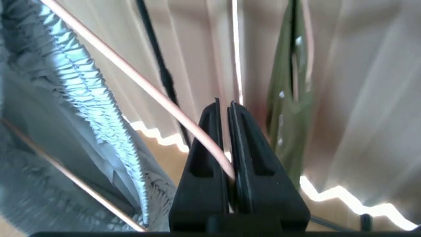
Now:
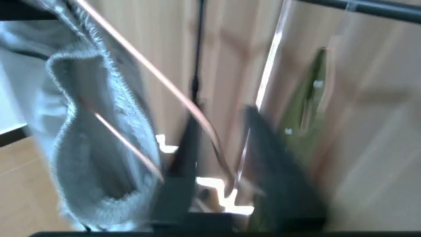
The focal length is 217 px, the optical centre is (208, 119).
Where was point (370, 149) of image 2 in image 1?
[369, 78]
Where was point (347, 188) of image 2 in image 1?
[355, 123]
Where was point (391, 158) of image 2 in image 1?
[393, 81]
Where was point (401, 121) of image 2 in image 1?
[396, 38]
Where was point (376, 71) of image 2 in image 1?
out of view
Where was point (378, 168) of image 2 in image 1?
[382, 94]
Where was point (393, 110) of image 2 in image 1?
[385, 29]
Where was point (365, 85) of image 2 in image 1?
[348, 13]
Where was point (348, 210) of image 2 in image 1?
[361, 142]
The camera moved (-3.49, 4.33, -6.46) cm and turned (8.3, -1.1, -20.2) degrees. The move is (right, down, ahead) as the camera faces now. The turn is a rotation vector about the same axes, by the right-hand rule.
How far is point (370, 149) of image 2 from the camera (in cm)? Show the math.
In image 1: (369, 78)
Lens distortion: small
With the camera's turn undone = (369, 78) rotated by (-8.3, 1.1, 20.2) degrees = (375, 168)
Parallax in y = 168 - 149 = 19 px
Pixels from centre = 168 - 119 = 49 px
Depth = (focal length * move down - pixels from centre * move ahead) / parallax = (217 * 4.33 - 49 * (-6.46)) / 19 = (939.61 - (-316.54)) / 19 = 1256.15 / 19 = 66.1 cm
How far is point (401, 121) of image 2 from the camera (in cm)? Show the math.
In image 1: (396, 38)
Lens distortion: small
With the camera's turn undone = (396, 38) rotated by (-8.3, 1.1, 20.2) degrees = (410, 140)
Parallax in y = 140 - 121 = 19 px
Pixels from centre = 140 - 119 = 21 px
Depth = (focal length * move down - pixels from centre * move ahead) / parallax = (217 * 4.33 - 21 * (-6.46)) / 19 = (939.61 - (-135.66)) / 19 = 1075.27 / 19 = 56.6 cm
